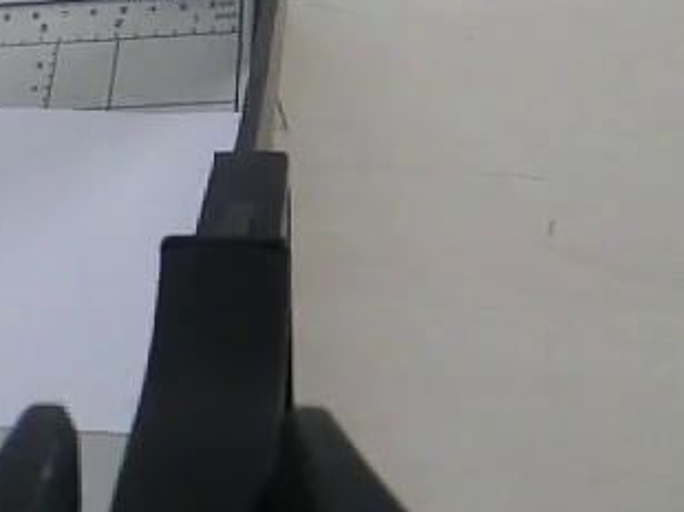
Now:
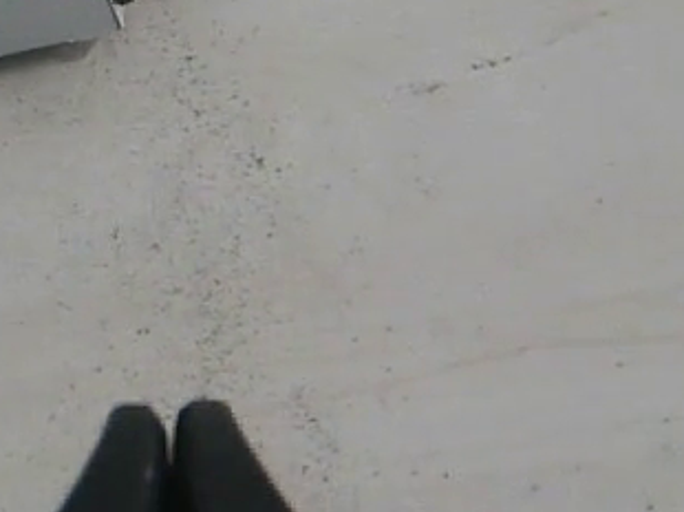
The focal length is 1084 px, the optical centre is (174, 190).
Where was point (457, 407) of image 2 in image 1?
out of view
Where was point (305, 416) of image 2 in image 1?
out of view
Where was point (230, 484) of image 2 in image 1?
on the gripper
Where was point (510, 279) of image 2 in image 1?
out of view
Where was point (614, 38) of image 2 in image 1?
out of view
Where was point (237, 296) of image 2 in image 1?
out of view
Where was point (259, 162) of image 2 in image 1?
out of view
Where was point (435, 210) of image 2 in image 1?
out of view
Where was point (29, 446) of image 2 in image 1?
out of view
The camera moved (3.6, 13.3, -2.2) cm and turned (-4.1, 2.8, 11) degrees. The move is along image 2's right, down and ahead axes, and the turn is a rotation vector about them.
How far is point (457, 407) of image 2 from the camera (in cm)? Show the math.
In image 1: out of view, so can't triangulate
Depth ≈ 21.5 cm
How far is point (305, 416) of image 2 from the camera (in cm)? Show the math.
In image 1: out of view, so can't triangulate
Depth ≈ 22.1 cm
